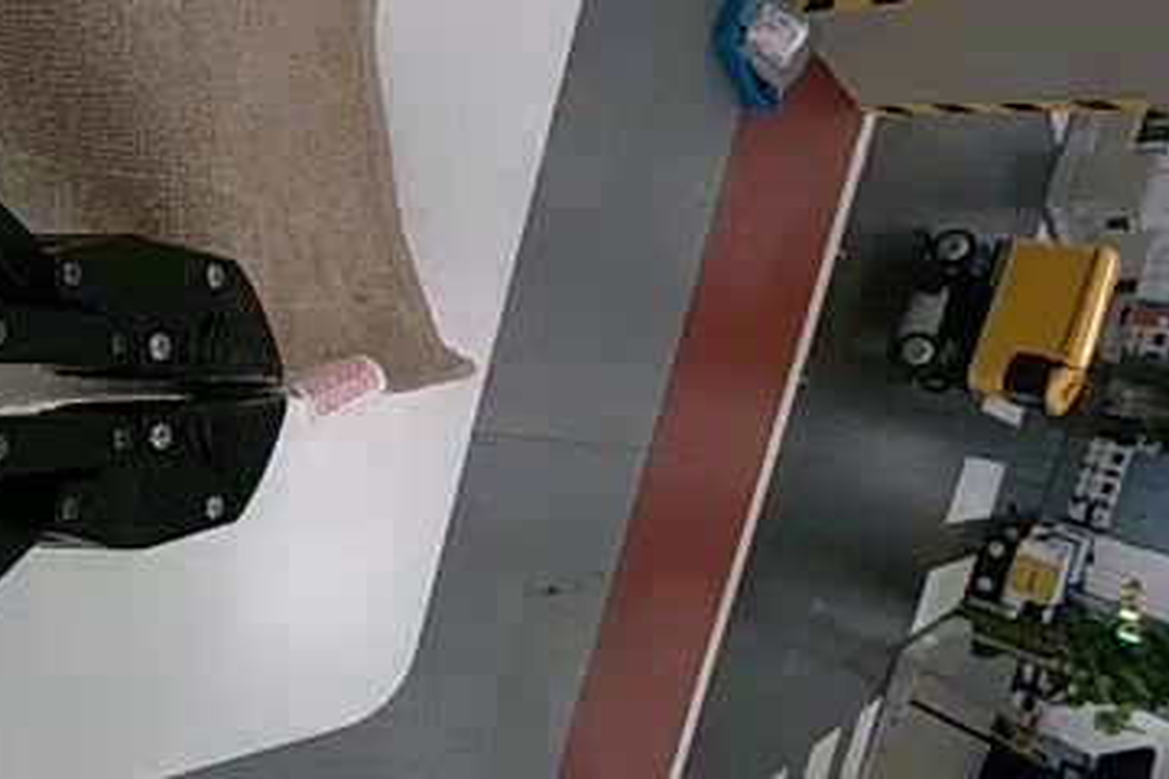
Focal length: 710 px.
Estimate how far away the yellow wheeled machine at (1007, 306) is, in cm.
331.8
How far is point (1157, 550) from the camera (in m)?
10.28
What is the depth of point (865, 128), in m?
2.62
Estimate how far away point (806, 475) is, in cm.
305.6
